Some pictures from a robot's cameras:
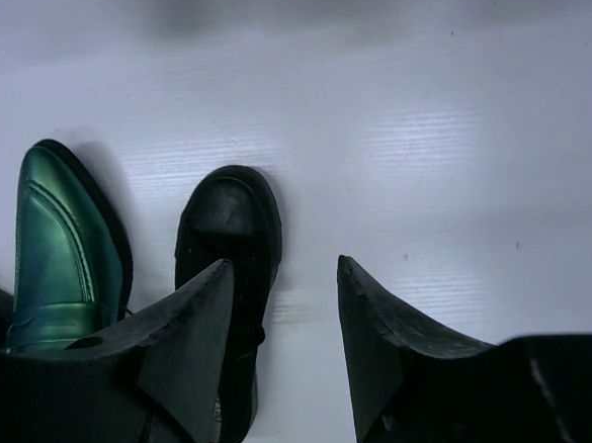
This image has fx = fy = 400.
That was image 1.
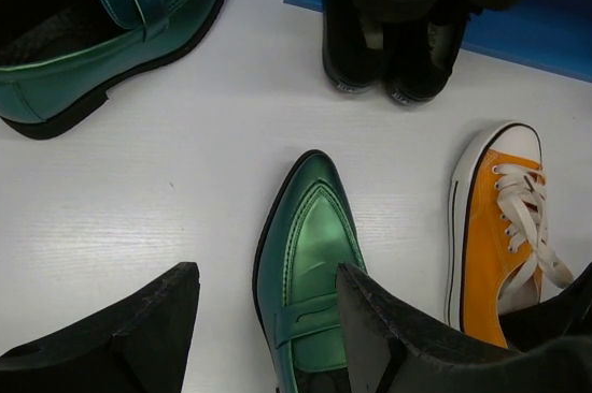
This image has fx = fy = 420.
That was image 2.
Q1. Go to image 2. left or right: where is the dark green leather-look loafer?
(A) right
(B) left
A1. B

